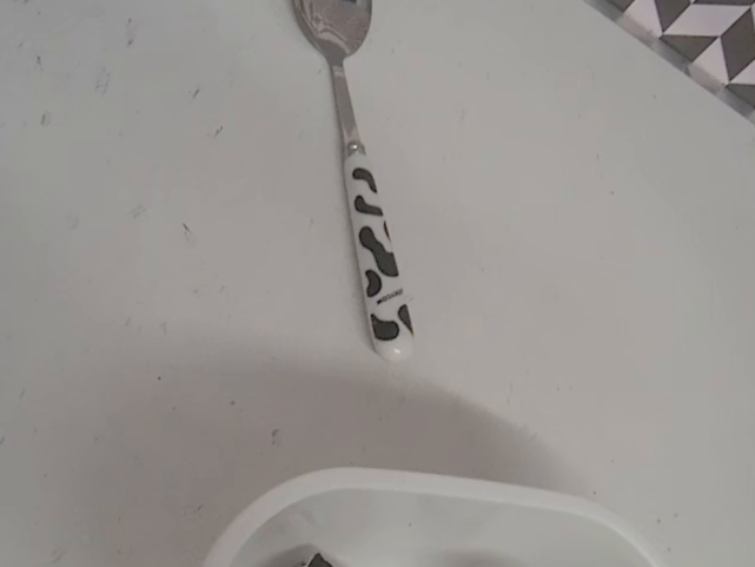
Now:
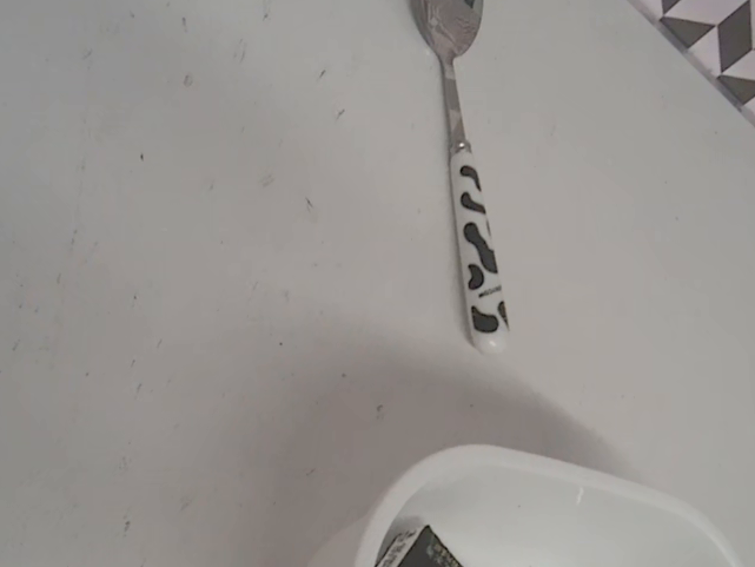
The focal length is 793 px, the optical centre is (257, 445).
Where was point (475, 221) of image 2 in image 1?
[371, 224]
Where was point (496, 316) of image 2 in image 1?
[397, 322]
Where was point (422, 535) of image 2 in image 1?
[312, 564]
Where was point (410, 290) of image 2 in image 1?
[305, 304]
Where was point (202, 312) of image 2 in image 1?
[68, 356]
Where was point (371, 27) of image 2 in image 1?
[251, 37]
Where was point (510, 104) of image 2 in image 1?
[413, 96]
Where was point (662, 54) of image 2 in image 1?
[594, 23]
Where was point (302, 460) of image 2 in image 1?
[187, 496]
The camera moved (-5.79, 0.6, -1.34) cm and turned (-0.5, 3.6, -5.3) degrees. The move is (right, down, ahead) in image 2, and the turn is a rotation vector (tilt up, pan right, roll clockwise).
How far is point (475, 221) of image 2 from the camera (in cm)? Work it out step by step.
In image 1: (371, 224)
Lens distortion: small, but non-square pixels can throw off triangulation
Depth by eye ≈ 33.7 cm
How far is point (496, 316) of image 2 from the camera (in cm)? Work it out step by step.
In image 1: (397, 322)
Lens distortion: small
With the camera's turn undone = (397, 322) rotated by (0.5, -3.6, 5.3) degrees = (357, 327)
Shift in x = 357 − 496 = -139 px
Pixels from centre = 357 − 257 = 100 px
Depth = (focal length × move right − pixels from centre × move ahead) ÷ shift = (793 × (-5.79) − 100 × (-1.34)) ÷ (-139) = (-4591.47 − (-134)) ÷ (-139) = -4457.47 ÷ (-139) = 32.1 cm
